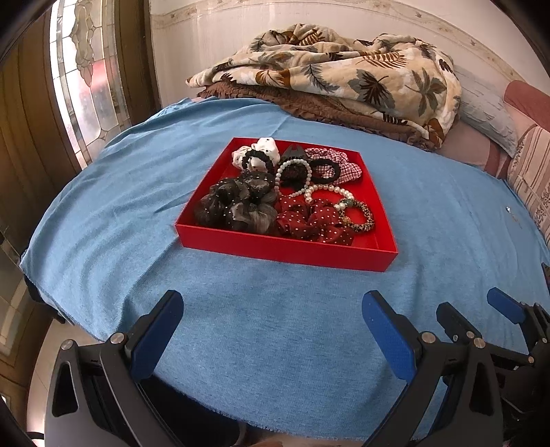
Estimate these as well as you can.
(1) Let me know the depth of the surface at (123,316). Report lengths in meters.
Solution: 0.160
(2) Locate a black scrunchie and estimate the distance from the camera (meters).
Solution: (234,206), 0.213 metres
(3) Where in the image can you see a blue bedspread?
Solution: (241,309)
(4) Where in the image do you see a brown blanket, and how far from the camera (in meters)?
Solution: (327,110), 0.540 metres
(5) Find the red tray. Give the pixel, then the depth in meters.
Solution: (275,246), 0.205 metres
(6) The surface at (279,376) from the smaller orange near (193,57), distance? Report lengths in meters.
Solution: not visible
